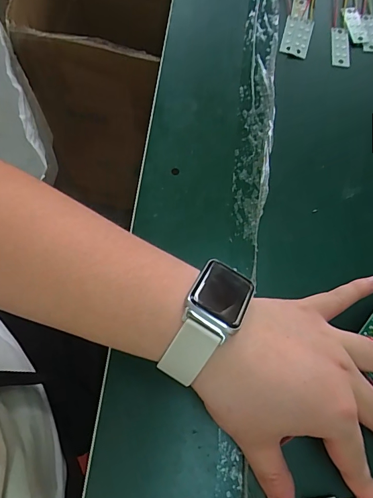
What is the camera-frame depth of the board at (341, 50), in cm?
36.5
